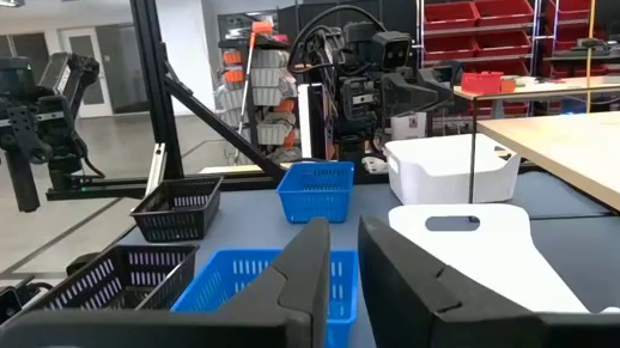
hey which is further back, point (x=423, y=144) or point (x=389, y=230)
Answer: Point (x=423, y=144)
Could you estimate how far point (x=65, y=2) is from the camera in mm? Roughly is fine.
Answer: 3386 millimetres
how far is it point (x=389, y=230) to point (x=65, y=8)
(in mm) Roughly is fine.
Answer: 4256 millimetres
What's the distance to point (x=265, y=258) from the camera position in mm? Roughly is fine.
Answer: 410 millimetres
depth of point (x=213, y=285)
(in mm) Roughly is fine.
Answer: 398 millimetres
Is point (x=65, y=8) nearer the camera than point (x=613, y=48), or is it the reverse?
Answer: Point (x=613, y=48)
